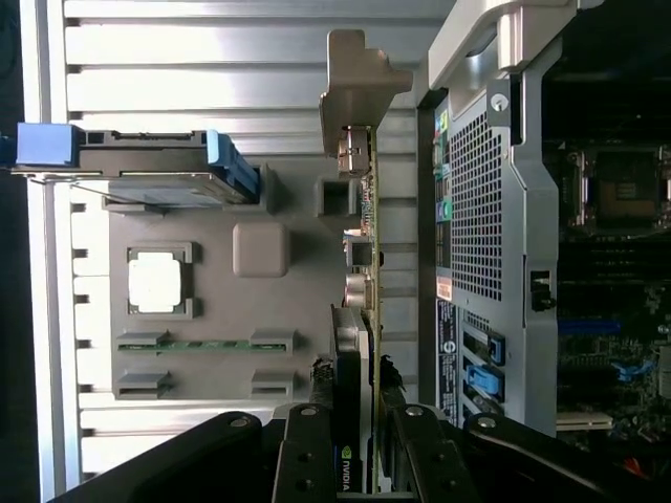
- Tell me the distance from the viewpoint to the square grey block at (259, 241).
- 21.7 cm.
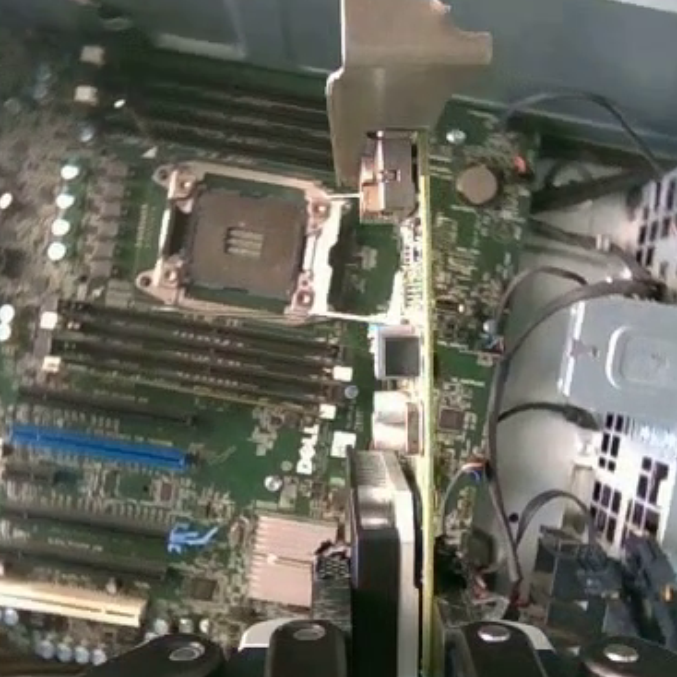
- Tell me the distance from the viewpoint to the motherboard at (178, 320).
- 37.5 cm.
